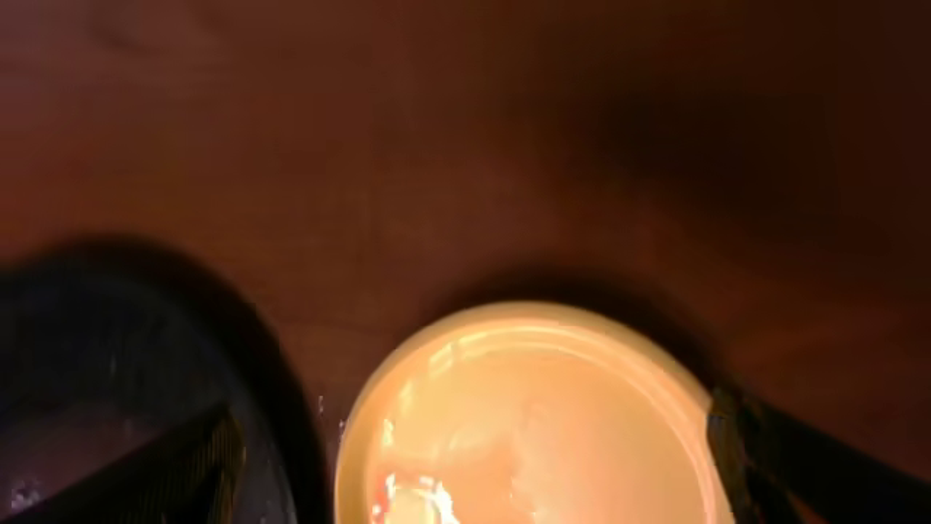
How far ahead of your fingertips is the pale yellow round plate near column 528, row 417, counting only the way the gripper faces? Answer in centimetres.
Roughly 10.7 centimeters ahead of the tips.
What's the horizontal offset of the pale yellow round plate near column 528, row 417 from the tool tip in this view? Answer in centimetres.
It's 3.2 centimeters to the right.
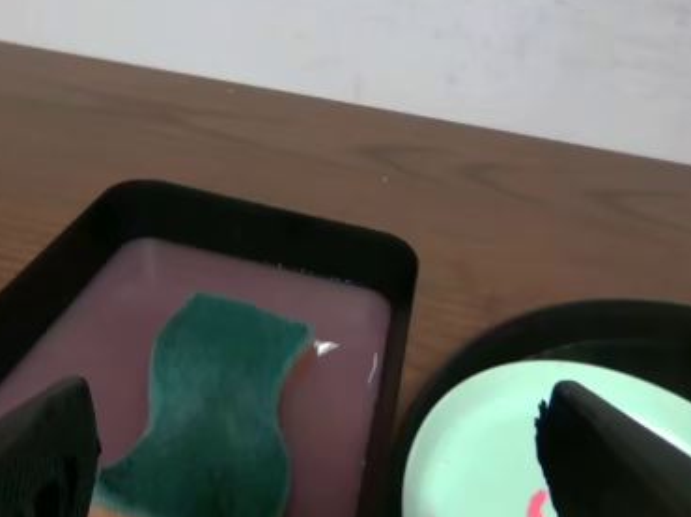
How far ahead of your fingertips is the green sponge near column 200, row 478, counting only the way the gripper faces? Answer in centimetres.
Roughly 8.5 centimeters ahead of the tips.
What's the horizontal offset of the green sponge near column 200, row 478 from the tool tip in this view? Answer in centimetres.
It's 4.4 centimeters to the left.
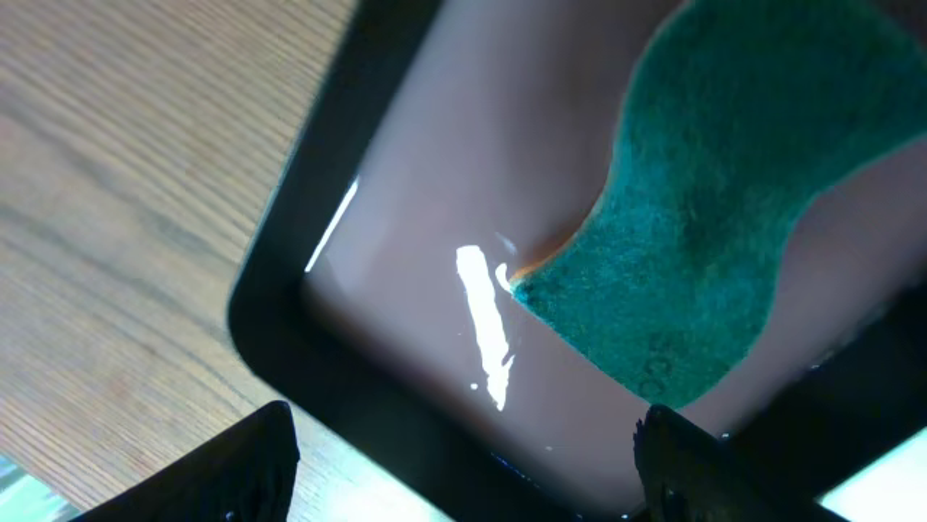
How far ahead of your fingertips is the green sponge near column 777, row 94, counting only the way the gripper faces? Answer in centimetres.
Roughly 5.3 centimeters ahead of the tips.
What's the horizontal offset of the black tray near column 850, row 411 from the tool tip in this view? Answer in centimetres.
It's 11.8 centimeters to the right.
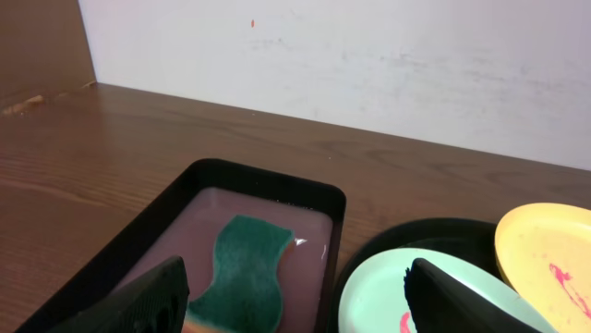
How far ahead of your fingertips is the green sponge near column 238, row 305, counting only the way the gripper faces? Answer in centimetres.
Roughly 8.6 centimeters ahead of the tips.
What's the horizontal offset of the black tray near column 218, row 174 from the tool tip in this view? Answer in centimetres.
It's 9.9 centimeters to the left.
